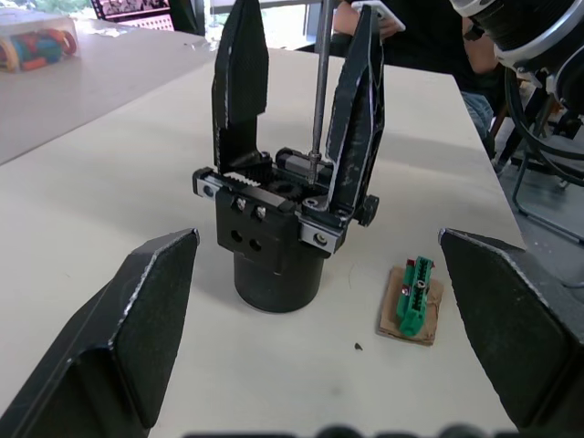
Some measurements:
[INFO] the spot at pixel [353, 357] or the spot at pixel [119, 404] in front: spot at pixel [119, 404]
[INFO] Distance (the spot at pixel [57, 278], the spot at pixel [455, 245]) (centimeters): 19
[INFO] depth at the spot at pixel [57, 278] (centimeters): 19
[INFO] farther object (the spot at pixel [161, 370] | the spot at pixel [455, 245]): spot at pixel [455, 245]
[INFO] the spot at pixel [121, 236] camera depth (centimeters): 22
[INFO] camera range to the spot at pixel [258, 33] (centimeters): 15
